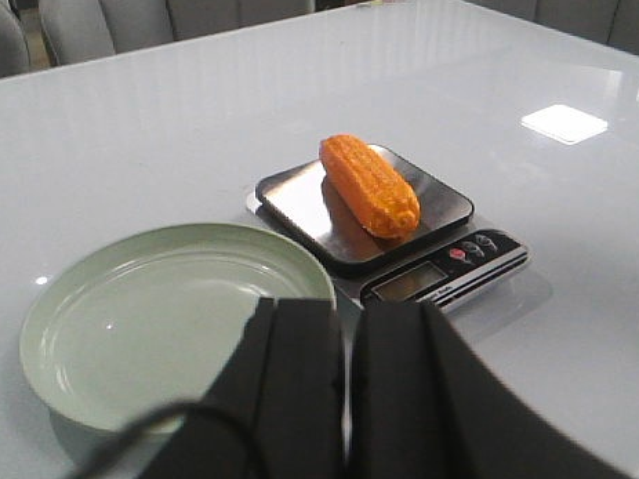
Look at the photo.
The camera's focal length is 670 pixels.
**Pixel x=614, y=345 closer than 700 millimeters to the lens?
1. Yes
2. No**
1

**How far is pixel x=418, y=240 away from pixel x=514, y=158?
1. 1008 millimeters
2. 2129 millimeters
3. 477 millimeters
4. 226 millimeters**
4

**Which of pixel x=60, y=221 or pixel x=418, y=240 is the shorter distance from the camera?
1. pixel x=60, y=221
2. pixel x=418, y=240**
2

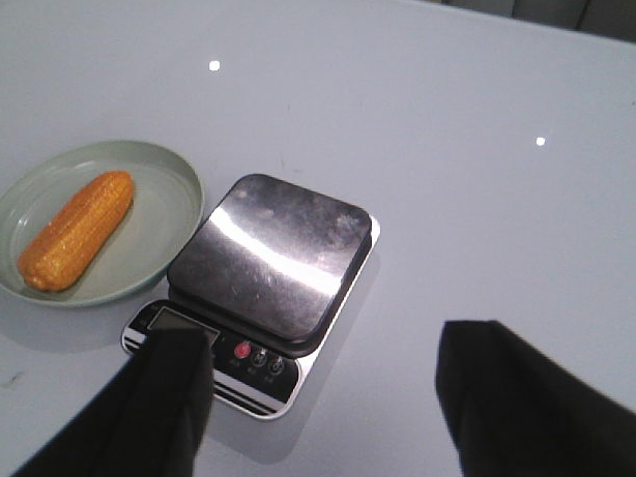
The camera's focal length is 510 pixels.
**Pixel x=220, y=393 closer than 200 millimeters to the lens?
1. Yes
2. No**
2

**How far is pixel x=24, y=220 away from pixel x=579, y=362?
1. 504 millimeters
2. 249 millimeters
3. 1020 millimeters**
1

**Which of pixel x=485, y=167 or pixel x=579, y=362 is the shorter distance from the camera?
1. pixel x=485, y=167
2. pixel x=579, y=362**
2

